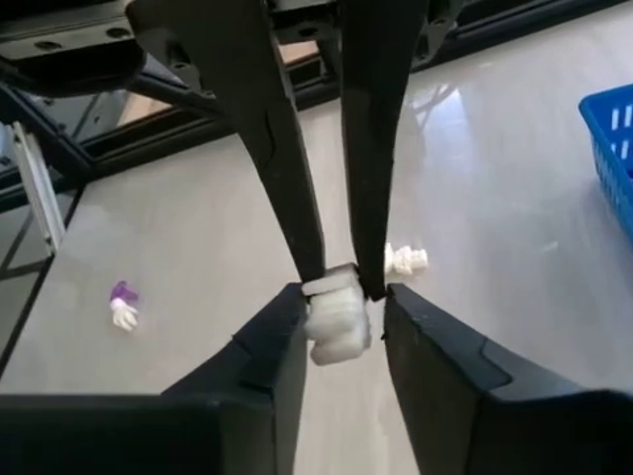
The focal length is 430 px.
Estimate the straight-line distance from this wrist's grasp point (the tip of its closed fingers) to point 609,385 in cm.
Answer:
18.6

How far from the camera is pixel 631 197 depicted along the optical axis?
214mm

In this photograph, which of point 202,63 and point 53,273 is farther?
point 53,273

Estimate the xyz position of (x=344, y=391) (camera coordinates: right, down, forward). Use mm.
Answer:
(18, 95, 267)

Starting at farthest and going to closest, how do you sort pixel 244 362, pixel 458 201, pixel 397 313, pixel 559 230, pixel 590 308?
pixel 458 201 > pixel 559 230 > pixel 590 308 > pixel 397 313 > pixel 244 362

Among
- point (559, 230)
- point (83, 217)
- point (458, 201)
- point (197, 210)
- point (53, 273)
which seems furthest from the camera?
point (83, 217)

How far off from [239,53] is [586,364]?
23.4cm

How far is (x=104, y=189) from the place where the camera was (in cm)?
52.5

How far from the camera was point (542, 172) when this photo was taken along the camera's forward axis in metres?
0.305

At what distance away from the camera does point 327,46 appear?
1.358ft

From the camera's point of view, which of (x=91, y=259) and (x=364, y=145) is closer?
(x=364, y=145)

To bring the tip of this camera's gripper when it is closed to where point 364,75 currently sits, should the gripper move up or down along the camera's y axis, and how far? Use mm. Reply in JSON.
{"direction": "up", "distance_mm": 54}

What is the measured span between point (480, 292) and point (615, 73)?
0.217 metres

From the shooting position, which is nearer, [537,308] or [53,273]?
[537,308]

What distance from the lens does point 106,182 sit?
0.533m

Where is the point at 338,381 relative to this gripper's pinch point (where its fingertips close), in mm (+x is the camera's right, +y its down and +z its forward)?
(4, 73, 162)

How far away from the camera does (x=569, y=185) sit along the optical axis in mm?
291

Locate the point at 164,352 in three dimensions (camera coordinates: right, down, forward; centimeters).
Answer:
(-12.1, 9.1, 33.9)

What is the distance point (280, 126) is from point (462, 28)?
0.385m

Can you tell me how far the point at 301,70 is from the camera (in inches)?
18.16

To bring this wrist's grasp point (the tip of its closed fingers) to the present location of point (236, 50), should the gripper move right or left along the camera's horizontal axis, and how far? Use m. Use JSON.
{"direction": "left", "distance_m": 0.027}

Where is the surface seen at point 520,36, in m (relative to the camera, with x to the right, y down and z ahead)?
(0.191, -0.188, 0.397)

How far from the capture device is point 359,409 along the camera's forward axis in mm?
257

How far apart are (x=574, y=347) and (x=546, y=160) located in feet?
0.464

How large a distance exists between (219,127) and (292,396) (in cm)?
44.6

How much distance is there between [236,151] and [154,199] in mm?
105

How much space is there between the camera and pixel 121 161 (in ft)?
1.716
